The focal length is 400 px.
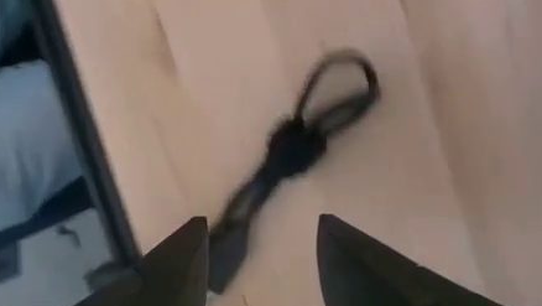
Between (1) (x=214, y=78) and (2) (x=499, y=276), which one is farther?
(1) (x=214, y=78)

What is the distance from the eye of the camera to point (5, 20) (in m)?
0.54

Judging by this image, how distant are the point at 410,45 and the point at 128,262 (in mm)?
168

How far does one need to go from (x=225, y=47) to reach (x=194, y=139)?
0.138 ft

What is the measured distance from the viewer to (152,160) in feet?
0.62

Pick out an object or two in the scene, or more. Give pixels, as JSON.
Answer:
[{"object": "black USB cable", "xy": [295, 150]}]

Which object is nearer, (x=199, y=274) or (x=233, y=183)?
(x=199, y=274)

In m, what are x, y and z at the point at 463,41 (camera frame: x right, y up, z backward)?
(0.061, 0.035, -0.135)

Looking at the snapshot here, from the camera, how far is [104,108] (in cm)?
19.4

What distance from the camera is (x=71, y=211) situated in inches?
24.11

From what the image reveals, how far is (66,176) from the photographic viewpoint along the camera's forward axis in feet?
1.87

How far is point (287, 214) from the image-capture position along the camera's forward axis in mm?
168

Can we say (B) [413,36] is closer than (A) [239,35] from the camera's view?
Yes

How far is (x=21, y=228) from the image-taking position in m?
0.60

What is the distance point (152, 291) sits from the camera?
62mm

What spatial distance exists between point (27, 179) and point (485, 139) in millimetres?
586

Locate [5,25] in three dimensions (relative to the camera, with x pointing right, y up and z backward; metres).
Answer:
(-0.384, 0.185, -0.545)
